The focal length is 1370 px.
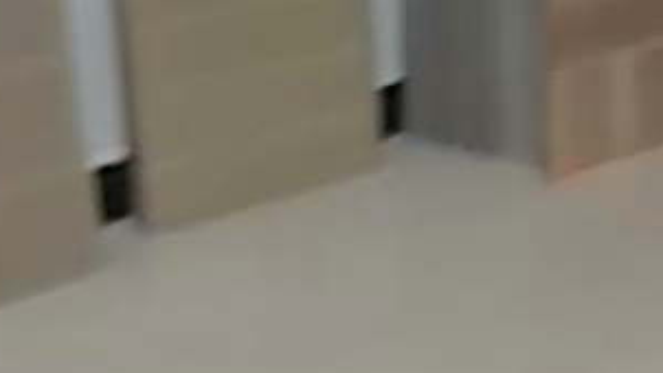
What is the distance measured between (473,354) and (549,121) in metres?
0.378

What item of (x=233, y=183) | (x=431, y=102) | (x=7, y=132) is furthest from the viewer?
(x=431, y=102)

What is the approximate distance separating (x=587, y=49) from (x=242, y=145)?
0.537 meters

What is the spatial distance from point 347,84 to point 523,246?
337mm

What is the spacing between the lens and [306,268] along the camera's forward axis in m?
1.910

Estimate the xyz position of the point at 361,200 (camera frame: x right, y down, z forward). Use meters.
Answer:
(0.042, 0.020, 1.951)

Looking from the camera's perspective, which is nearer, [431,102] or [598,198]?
[598,198]

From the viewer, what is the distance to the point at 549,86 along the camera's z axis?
79.54 inches

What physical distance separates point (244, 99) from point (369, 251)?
0.278 meters

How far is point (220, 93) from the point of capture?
1851 millimetres

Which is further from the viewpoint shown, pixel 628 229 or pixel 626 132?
pixel 626 132

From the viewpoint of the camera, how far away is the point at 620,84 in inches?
80.08

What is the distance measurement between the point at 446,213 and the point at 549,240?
0.147 m

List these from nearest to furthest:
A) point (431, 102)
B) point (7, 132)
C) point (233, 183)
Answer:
point (7, 132) < point (233, 183) < point (431, 102)

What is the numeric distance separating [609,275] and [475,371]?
225 millimetres

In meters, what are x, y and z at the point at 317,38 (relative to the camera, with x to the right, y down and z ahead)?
(-0.020, -0.206, 1.891)

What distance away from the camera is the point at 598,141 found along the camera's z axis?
2.038 meters

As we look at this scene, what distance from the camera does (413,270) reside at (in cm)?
192.0

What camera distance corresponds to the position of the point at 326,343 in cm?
188.4

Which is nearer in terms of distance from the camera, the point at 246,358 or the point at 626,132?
the point at 246,358

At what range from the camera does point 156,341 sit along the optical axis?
1812 mm

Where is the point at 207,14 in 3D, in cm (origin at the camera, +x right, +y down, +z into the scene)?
(-16.5, -22.9, 181.3)

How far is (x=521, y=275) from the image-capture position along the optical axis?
187.0cm
